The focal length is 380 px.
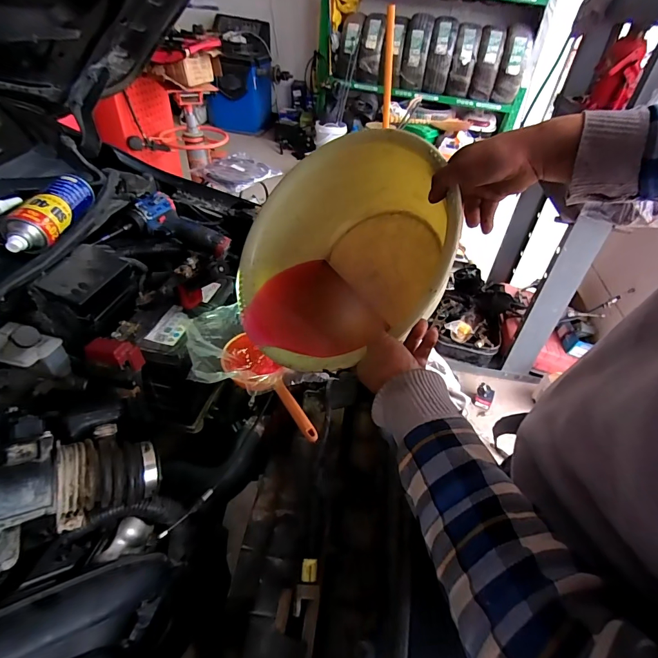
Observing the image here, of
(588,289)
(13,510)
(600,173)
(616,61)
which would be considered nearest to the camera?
(600,173)

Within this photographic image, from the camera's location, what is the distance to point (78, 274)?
2.187ft

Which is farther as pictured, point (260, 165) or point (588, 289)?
point (260, 165)

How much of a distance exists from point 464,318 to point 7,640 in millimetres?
1683

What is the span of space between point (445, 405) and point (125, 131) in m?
2.227

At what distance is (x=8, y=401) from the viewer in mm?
739

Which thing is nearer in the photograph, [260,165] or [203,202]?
[203,202]

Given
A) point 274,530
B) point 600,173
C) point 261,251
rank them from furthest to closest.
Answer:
1. point 261,251
2. point 274,530
3. point 600,173

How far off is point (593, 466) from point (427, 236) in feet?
1.328

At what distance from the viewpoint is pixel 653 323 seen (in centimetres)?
25.7

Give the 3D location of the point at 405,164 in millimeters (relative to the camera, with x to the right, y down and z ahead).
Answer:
(118, -252, 551)

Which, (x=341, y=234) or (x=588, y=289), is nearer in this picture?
(x=341, y=234)

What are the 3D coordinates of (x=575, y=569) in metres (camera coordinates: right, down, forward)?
(0.162, 0.157, 0.251)

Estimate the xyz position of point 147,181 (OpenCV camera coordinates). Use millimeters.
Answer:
(-425, -352, 888)

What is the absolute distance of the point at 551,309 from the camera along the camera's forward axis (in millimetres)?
1464

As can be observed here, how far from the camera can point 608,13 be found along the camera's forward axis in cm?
119.7

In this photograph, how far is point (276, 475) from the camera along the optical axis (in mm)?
630

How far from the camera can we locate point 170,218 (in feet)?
2.613

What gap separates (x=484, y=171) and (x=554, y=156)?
71 millimetres

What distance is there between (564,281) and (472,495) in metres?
1.379

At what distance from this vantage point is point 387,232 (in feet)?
2.113

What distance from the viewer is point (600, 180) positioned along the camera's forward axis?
1.218 ft

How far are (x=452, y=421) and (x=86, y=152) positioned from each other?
96.9cm
